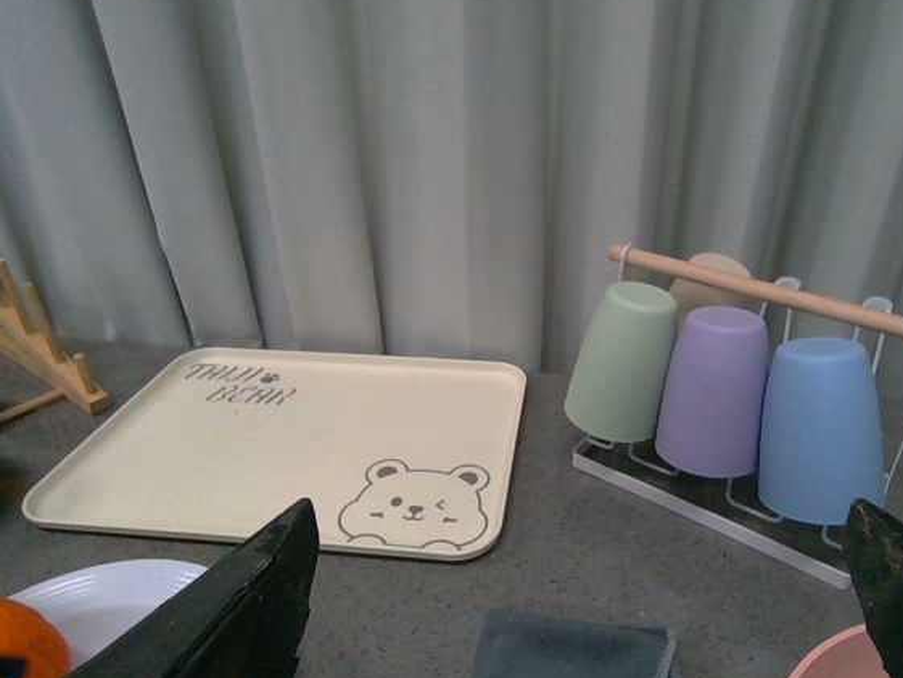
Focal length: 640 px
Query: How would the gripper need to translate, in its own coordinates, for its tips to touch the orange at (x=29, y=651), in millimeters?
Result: Left 265 mm, down 226 mm, forward 140 mm.
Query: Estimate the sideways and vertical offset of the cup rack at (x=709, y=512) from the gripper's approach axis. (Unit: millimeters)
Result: Right 138 mm, down 267 mm.
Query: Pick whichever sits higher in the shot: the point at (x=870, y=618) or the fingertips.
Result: The fingertips.
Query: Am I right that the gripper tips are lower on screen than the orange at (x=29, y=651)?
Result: No.
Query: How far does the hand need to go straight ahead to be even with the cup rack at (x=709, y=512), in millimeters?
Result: 293 mm.
